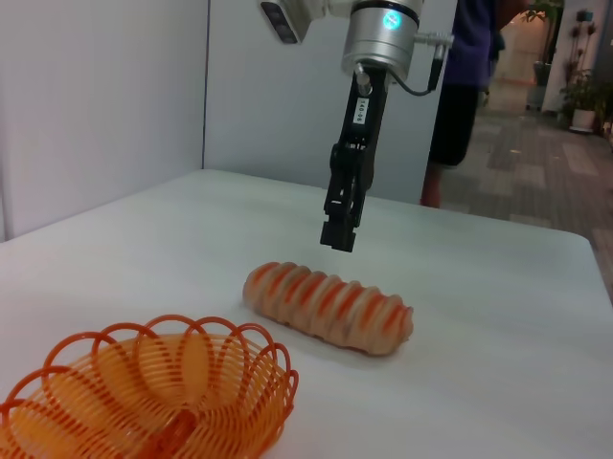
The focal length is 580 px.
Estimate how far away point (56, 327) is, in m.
0.435
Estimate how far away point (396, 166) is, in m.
0.953
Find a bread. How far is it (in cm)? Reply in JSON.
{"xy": [354, 316], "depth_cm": 43.0}
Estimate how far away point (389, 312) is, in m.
0.434
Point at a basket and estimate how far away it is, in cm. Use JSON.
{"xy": [196, 392], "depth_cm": 35.9}
